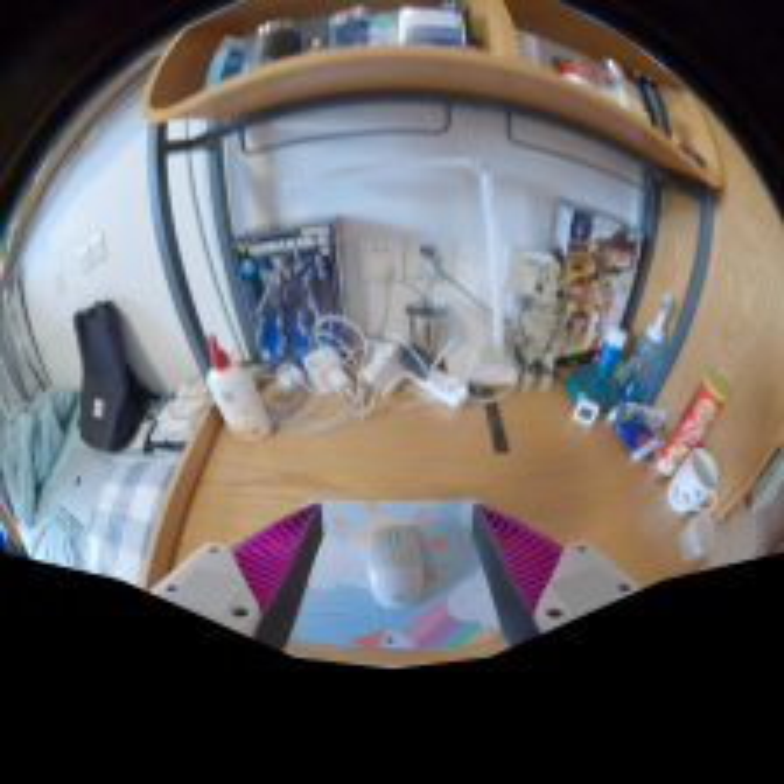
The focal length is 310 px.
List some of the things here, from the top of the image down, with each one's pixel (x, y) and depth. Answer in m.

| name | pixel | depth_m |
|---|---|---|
| model kit box | [600, 253] | 0.431 |
| model kit box | [285, 278] | 0.494 |
| robot figure | [288, 281] | 0.500 |
| robot figure | [544, 320] | 0.508 |
| clear blue bottle | [645, 358] | 0.446 |
| white power adapter | [323, 365] | 0.552 |
| white power adapter | [383, 369] | 0.517 |
| white bottle | [232, 390] | 0.418 |
| blue snack package | [635, 435] | 0.433 |
| white computer mouse | [397, 554] | 0.319 |
| blue mouse pad | [337, 607] | 0.295 |

